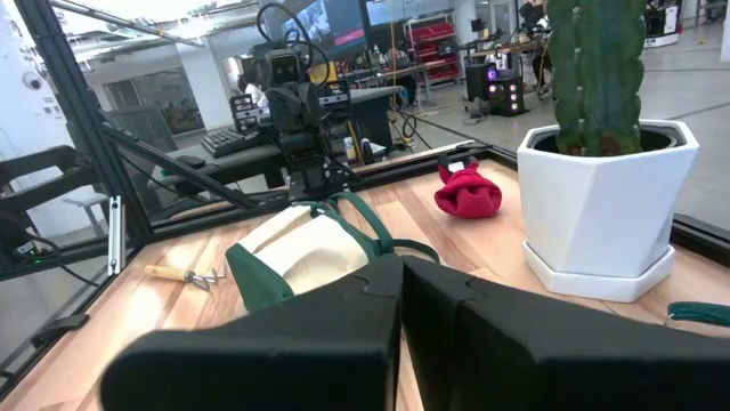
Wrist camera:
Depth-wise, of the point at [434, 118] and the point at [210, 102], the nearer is the point at [210, 102].
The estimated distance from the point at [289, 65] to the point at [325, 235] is 1.1 ft.
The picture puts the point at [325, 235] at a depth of 1.2 ft.
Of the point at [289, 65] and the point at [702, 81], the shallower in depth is the point at [289, 65].
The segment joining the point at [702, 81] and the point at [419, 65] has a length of 10.5 ft.
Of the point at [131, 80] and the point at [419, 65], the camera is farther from the point at [419, 65].
